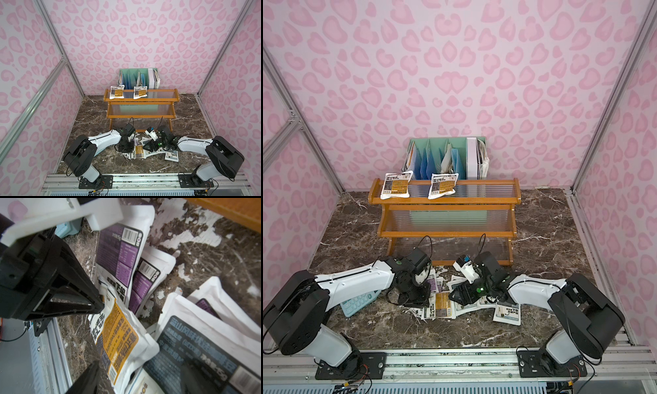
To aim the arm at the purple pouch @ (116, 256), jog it 2.7 centimeters left and 6.1 centimeters up.
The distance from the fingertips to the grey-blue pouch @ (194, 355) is 4.1 centimeters.
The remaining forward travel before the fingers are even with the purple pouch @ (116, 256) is 8.1 centimeters.
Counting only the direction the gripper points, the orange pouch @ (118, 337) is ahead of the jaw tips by 3.1 centimeters.
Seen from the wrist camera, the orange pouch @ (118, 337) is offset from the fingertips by 2.1 centimeters left.
